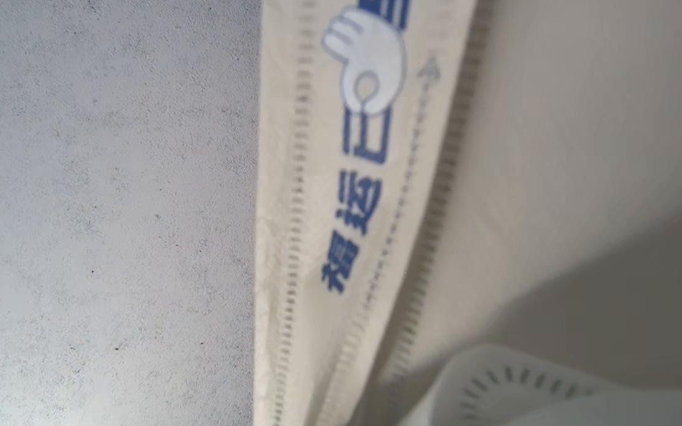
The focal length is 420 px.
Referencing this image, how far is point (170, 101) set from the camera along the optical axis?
23.45 inches

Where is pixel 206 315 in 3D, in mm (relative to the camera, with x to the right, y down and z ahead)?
(-197, 141, 580)

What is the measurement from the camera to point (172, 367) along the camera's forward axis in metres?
0.564

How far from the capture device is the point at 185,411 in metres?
0.561

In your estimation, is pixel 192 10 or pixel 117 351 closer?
pixel 117 351

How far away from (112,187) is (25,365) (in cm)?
25.6

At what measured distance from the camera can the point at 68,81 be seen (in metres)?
0.568

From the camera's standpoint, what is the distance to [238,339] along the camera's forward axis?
58.7cm

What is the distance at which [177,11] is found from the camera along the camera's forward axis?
607 mm

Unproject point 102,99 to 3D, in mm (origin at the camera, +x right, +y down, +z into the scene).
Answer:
(-347, -152, 576)

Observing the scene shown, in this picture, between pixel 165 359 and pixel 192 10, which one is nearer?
pixel 165 359

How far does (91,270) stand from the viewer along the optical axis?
0.551m

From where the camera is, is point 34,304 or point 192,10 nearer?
point 34,304

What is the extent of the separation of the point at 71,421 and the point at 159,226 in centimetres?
27.8

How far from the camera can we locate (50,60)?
1.852ft

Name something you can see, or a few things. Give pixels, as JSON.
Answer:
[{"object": "tear strip", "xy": [357, 128]}]

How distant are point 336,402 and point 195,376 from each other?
556 mm

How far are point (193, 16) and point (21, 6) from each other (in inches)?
9.37
